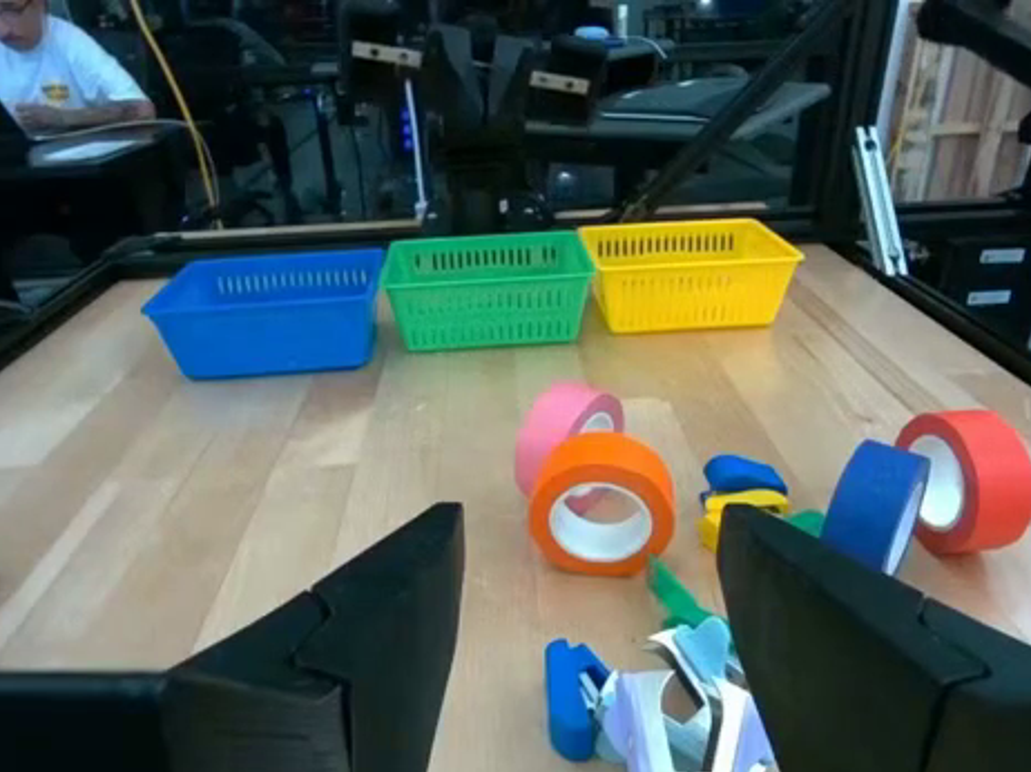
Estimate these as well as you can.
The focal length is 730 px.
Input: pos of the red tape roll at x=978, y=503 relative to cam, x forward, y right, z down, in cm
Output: (29.2, 18.6, 3.8)
